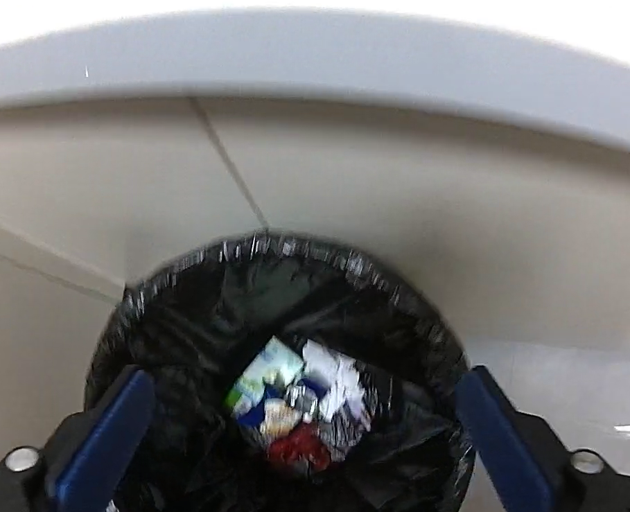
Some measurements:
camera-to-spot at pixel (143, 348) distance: 30.7 cm
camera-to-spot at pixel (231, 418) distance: 46.8 cm
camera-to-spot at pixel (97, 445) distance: 7.6 cm
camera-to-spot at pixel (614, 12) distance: 7.9 cm
